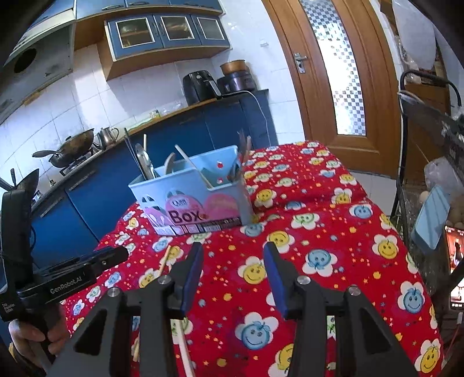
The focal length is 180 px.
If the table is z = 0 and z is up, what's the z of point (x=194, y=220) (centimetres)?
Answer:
Relative to the table, the height of point (x=194, y=220) is 2.4 centimeters.
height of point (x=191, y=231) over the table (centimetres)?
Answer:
Point (x=191, y=231) is 0.0 centimeters above the table.
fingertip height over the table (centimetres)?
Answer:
The tool tip's height over the table is 7.2 centimeters.
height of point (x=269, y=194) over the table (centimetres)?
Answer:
Measured up from the table, point (x=269, y=194) is at 0.0 centimeters.
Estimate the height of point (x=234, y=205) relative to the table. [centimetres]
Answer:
Measured up from the table, point (x=234, y=205) is at 3.4 centimeters.
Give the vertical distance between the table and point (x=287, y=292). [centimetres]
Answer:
Relative to the table, the height of point (x=287, y=292) is 9.0 centimeters.
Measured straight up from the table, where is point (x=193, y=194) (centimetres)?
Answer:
Measured up from the table, point (x=193, y=194) is at 6.7 centimeters.
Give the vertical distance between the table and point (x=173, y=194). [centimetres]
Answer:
Measured up from the table, point (x=173, y=194) is at 7.4 centimeters.
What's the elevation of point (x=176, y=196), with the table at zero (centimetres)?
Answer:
Point (x=176, y=196) is 7.0 centimeters above the table.
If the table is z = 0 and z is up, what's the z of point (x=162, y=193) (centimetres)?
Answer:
Point (x=162, y=193) is 8.1 centimeters above the table.
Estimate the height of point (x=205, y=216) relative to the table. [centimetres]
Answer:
Point (x=205, y=216) is 2.7 centimeters above the table.
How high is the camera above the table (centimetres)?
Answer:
The lens's height over the table is 16.7 centimeters.
